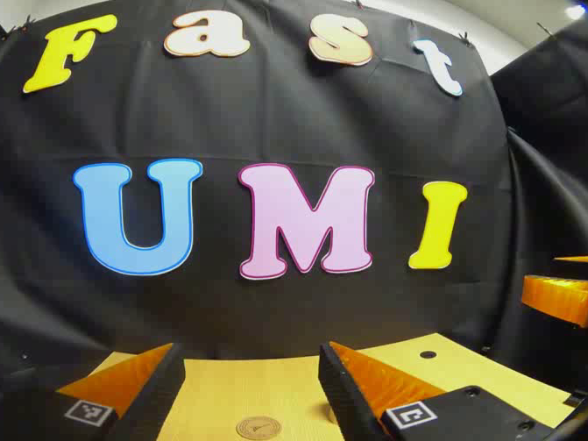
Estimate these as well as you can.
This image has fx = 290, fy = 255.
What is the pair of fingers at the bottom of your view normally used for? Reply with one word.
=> Gripping
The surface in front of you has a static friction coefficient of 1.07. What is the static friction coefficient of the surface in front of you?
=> Its static friction coefficient is 1.07.
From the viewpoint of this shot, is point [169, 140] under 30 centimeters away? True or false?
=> False
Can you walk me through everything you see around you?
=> A black sheet hangs as a backdrop, with big colourful letters on it spelling 'Fast' on top and 'UMI' below. In front of it is a yellowish wooden surface with a small round disc on it. Two dark gripper fingers with orange parts and square black-and-white markers reach in from the bottom.
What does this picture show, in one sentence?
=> It shows a gripper over a wooden surface, facing a dark hanging sheet decorated with large coloured letters.
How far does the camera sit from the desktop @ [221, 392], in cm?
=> I'd estimate 56.8 centimeters.
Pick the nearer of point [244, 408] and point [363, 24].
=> Point [244, 408] is the nearer one.
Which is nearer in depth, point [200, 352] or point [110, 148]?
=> It's point [110, 148].
